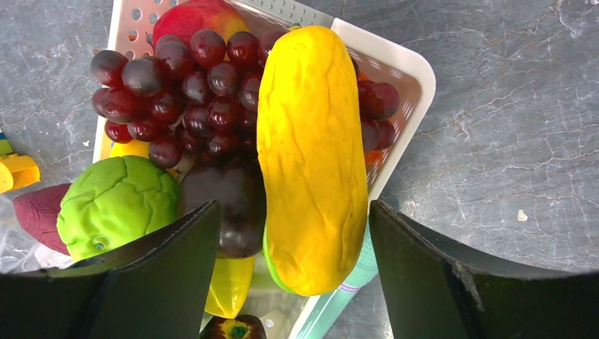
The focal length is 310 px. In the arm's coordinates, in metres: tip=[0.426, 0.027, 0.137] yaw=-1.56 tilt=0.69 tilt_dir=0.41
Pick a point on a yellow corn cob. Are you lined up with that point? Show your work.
Yellow corn cob: at (314, 127)
Where the gripper would land, going straight down: (294, 204)
Offset right in the picture ≈ 0.013 m
Offset up in the picture ≈ 0.039 m
Picture right, in the arm's axes = (cos(yaw), sin(yaw)) = (cos(-1.56), sin(-1.56)) = (0.011, -1.000)
Picture up, in the arm's axes = (-sin(yaw), cos(yaw)) = (1.000, 0.011)
Move = offset right * picture right + offset up * picture up = 0.013 * (0.011, -1.000) + 0.039 * (1.000, 0.011) = (0.039, -0.013) m
Goal = tip + move = (0.426, 0.027) + (0.039, -0.013) = (0.465, 0.014) m
Length of the move = sqrt(0.039^2 + (-0.013)^2) = 0.041 m
Lined up (within 0.02 m)? 0.041 >= 0.02, so no
